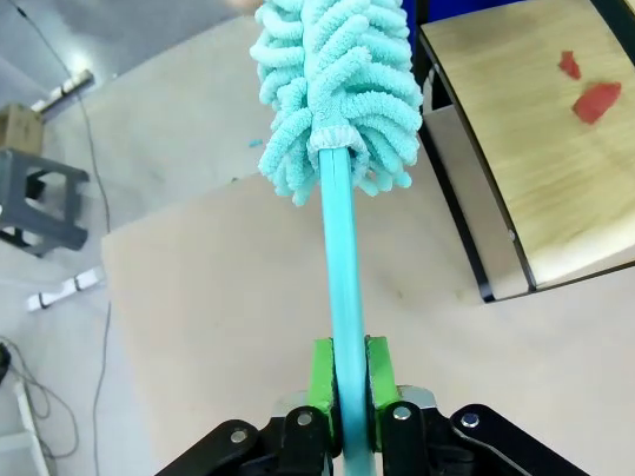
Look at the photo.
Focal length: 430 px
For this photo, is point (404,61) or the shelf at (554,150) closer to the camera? Point (404,61)
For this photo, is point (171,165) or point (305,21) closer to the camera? Point (305,21)
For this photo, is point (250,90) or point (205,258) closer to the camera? Point (205,258)
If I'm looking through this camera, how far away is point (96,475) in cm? Around 132.2 centimetres
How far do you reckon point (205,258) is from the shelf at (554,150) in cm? Around 35.3 centimetres
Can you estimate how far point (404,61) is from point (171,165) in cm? Around 153.1 centimetres
